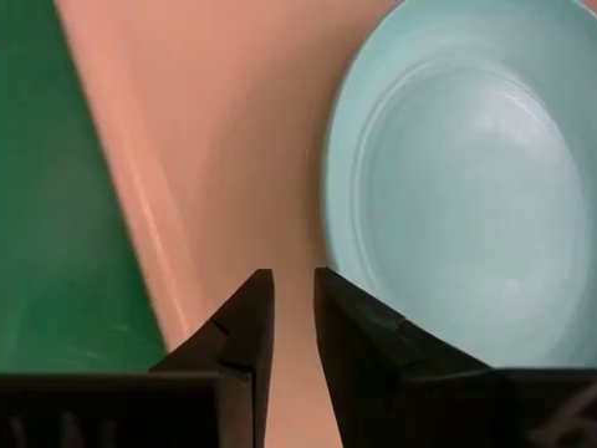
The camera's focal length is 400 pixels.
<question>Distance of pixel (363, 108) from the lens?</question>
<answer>About 8.8 in.</answer>
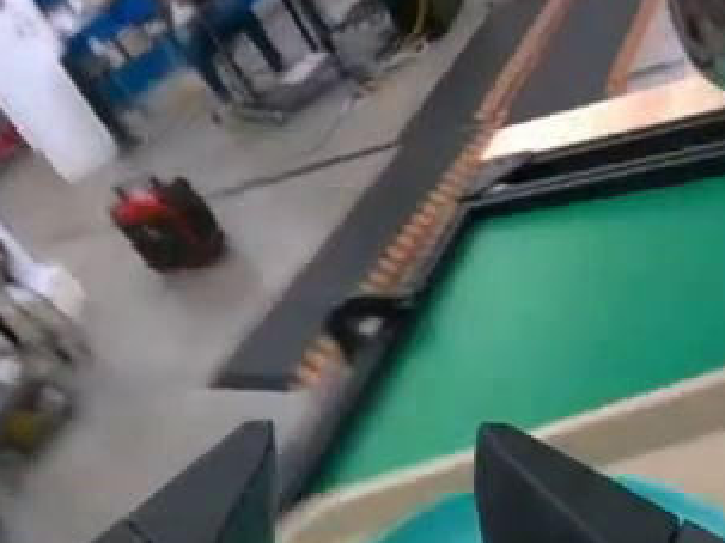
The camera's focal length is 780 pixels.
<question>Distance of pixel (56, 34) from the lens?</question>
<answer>About 211.9 in.</answer>
